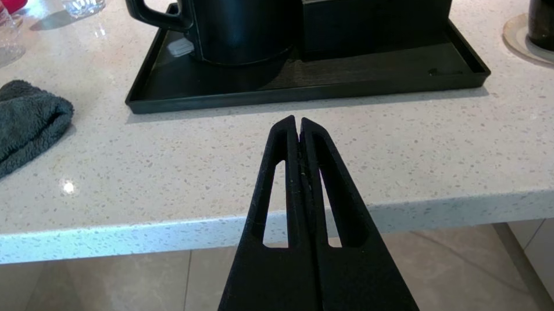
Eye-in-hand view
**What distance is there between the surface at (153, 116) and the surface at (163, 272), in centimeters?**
It comes to 101.4 centimeters.

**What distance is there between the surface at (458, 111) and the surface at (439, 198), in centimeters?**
It comes to 10.9 centimeters.

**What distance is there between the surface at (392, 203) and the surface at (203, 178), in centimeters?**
It comes to 15.2 centimeters.

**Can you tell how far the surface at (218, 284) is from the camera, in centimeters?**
That's 121.1 centimeters.

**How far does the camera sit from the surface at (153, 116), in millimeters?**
The depth is 381 millimeters.

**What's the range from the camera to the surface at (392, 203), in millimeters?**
Looks like 282 millimeters.

